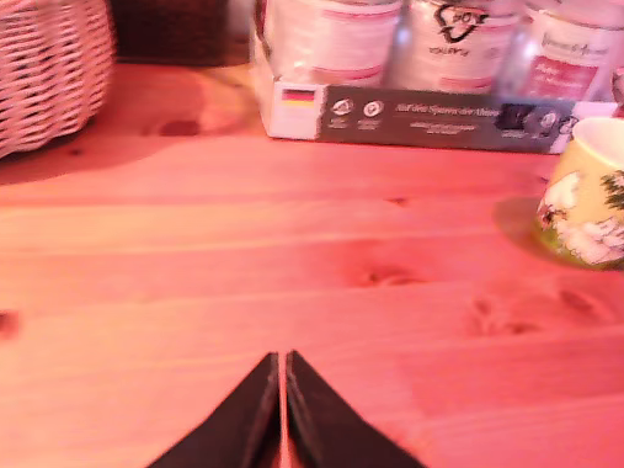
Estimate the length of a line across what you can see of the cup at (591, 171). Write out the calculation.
True size: about 10.6 cm
Endpoints: (591, 117), (591, 267)
Size in pixels = 267 - 117 = 150 px
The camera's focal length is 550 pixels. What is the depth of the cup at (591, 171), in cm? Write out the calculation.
Depth = focal length * true size / size in pixels = 550 * 10.6 / 150 = 38.9 cm
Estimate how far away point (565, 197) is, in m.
0.384
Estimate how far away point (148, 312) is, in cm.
31.7
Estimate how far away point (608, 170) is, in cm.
35.2
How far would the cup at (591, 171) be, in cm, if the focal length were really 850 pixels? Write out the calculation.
Depth = focal length * true size / size in pixels = 850 * 10.6 / 150 = 60.1 cm
